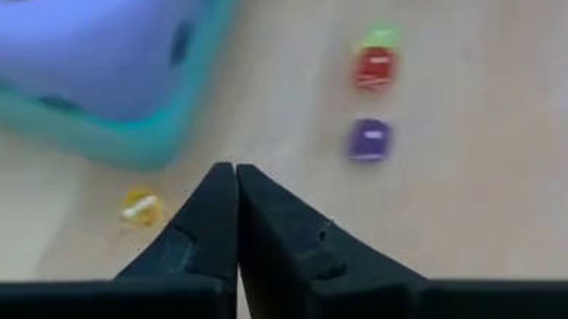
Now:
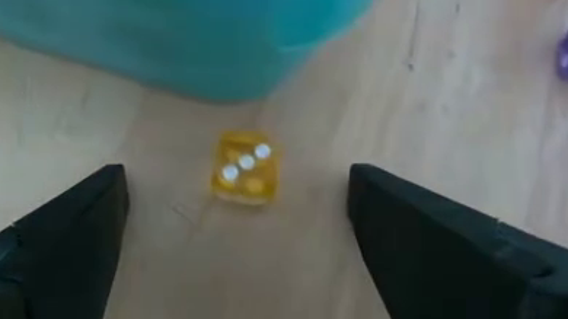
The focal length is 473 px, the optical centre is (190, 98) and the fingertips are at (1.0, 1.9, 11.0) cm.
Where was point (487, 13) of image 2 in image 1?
[307, 116]
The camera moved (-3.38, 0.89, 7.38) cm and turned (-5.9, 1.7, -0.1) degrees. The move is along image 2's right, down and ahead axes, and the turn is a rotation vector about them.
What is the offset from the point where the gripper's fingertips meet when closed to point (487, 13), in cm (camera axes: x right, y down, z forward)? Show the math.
Match in image 1: (307, 116)
Lens distortion: small
Without the rotation = (307, 116) rotated by (5.9, -1.7, 0.1) degrees = (292, 67)
Shift in x = 292 − 487 = -195 px
Pixels from centre = 292 − 190 = 102 px
Depth = (focal length × move right − pixels from centre × move ahead) / shift = (473 × (-3.38) − 102 × 7.38) / (-195) = (-1598.74 − 752.76) / (-195) = -2351.5 / (-195) = 12.1 cm
Right of the camera = (x − centre x) × depth / focal length = (487 − 190) × 12.1 / 473 = 7.6 cm
Down from the camera = (y − centre y) × depth / focal length = (13 − 98) × 12.1 / 473 = -2.2 cm
From the fingertips = (right, down, depth) − fingertips = (7.6, -2.2, 12.1) − (1.0, 1.9, 11.0) = (6.6, -4.1, 1.1) cm
Would closing now pinch that exact spot? no
